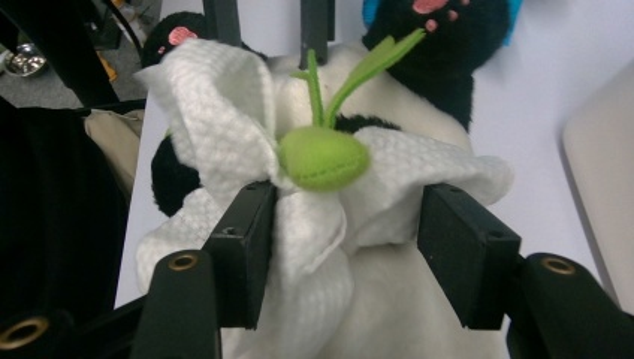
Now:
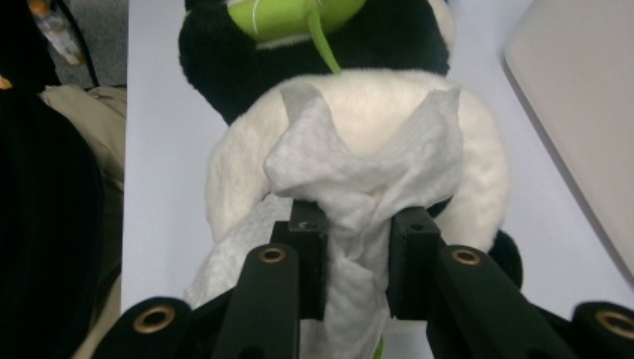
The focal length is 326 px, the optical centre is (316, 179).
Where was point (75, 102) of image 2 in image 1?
[111, 131]
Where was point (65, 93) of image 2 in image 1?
[103, 120]
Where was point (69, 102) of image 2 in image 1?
[106, 131]
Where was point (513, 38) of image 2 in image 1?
[576, 119]
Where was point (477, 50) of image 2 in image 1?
[530, 121]
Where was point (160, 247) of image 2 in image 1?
hidden
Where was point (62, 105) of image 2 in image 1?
[99, 134]
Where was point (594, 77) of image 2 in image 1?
out of view
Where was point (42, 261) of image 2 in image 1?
[60, 298]
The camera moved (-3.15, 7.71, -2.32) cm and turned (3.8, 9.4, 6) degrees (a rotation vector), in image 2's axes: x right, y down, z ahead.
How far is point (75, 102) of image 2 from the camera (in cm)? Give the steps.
In image 1: (111, 131)
Lens distortion: small
With the camera's turn undone = (111, 131) rotated by (-3.8, -9.4, -6) degrees = (25, 175)
Parallax in y = 175 - 102 = 73 px
Pixels from centre = 175 - 179 = -4 px
Depth = (focal length · move down - pixels from centre · move ahead) / parallax = (326 · 7.71 - (-4) · (-2.32)) / 73 = (2513.46 - 9.28) / 73 = 2504.18 / 73 = 34.3 cm
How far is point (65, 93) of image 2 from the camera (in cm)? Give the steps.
In image 1: (103, 120)
Lens distortion: small
With the camera's turn undone = (103, 120) rotated by (-3.8, -9.4, -6) degrees = (14, 164)
Parallax in y = 164 - 93 = 71 px
Pixels from centre = 164 - 179 = -15 px
Depth = (focal length · move down - pixels from centre · move ahead) / parallax = (326 · 7.71 - (-15) · (-2.32)) / 71 = (2513.46 - 34.8) / 71 = 2478.66 / 71 = 34.9 cm
